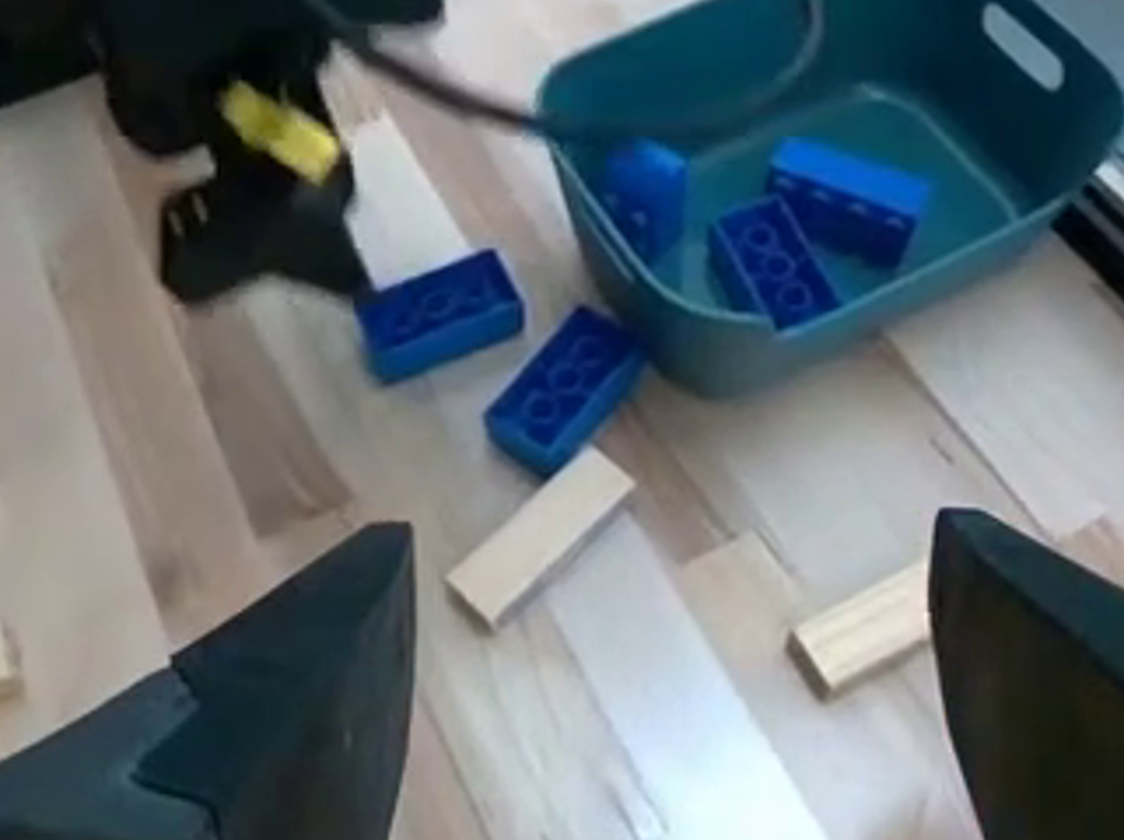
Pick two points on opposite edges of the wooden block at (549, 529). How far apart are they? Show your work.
Real span ≈ 7.9 cm
Edges: (465, 609), (618, 465)
Apparent span = √((618 - 465)² + (609 - 465)²) = 210 px
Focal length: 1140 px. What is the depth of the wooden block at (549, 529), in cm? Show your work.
Depth = focal length × real span / apparent span = 1140 × 7.9 / 210 = 42.9 cm
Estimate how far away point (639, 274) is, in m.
0.402
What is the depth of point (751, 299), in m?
0.456
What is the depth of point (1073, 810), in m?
0.078
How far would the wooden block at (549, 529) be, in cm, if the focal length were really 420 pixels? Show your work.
Depth = focal length × real span / apparent span = 420 × 7.9 / 210 = 15.8 cm
